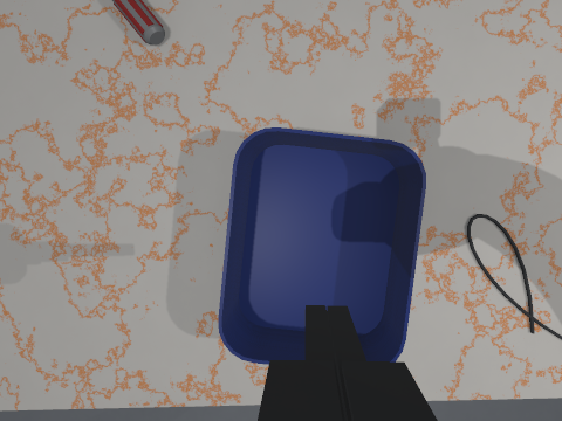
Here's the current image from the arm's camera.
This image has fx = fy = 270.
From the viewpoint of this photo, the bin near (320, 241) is 28.0 cm away.
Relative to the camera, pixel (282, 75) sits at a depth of 27.9 cm.
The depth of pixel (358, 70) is 27.0 cm.
